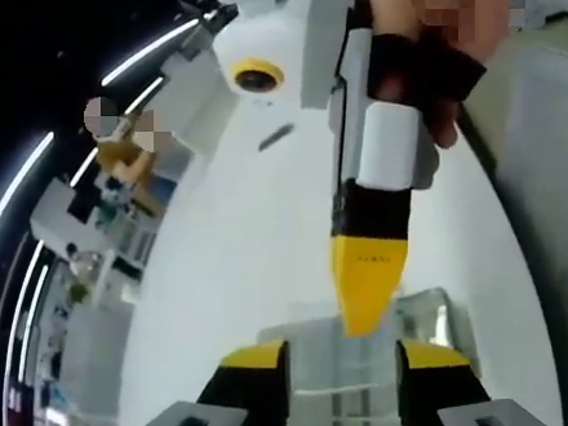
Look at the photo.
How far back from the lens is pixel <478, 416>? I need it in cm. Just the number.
4.5
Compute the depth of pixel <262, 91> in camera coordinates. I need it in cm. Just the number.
14.0
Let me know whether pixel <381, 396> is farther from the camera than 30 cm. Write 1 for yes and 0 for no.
0
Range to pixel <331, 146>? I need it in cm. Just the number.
51.4
